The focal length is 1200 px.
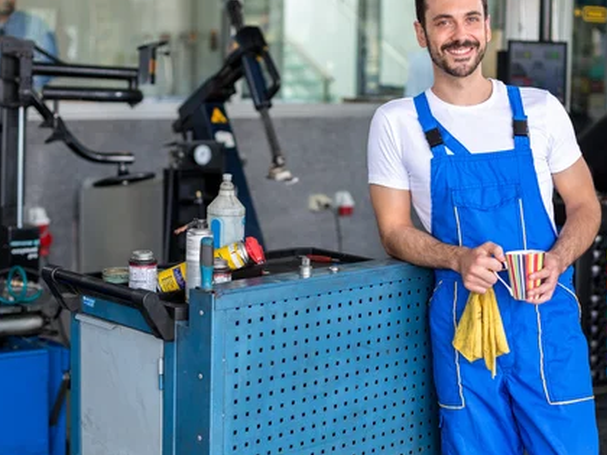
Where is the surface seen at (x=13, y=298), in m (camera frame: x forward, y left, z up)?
(3.73, 0.89, -0.22)

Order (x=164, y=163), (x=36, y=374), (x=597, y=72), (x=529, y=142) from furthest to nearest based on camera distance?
1. (x=597, y=72)
2. (x=164, y=163)
3. (x=36, y=374)
4. (x=529, y=142)

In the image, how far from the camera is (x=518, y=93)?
2.81 metres

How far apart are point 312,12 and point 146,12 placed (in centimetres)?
105

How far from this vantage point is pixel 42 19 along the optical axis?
19.1 ft

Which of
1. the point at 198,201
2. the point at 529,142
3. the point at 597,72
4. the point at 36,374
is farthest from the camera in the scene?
the point at 597,72

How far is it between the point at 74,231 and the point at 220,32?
4.50ft

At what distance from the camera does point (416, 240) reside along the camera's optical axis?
9.10 feet

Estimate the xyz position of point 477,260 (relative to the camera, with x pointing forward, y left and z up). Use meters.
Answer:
(2.59, -0.38, -0.07)

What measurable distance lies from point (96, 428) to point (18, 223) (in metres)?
1.59

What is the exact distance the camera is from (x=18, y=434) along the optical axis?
3724 mm

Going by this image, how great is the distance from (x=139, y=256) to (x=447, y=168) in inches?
28.3

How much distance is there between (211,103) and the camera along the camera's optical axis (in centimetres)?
528

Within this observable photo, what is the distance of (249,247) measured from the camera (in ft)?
8.87

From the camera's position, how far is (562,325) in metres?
2.72

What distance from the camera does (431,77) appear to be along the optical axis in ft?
22.8

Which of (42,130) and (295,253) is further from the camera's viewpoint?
(42,130)

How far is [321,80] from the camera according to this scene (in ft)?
22.2

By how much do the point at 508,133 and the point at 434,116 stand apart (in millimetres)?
175

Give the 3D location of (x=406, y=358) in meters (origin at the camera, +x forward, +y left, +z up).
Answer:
(2.88, -0.25, -0.32)

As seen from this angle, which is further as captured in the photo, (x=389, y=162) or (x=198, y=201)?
(x=198, y=201)

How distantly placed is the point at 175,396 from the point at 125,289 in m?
0.25

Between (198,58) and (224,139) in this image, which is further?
(198,58)
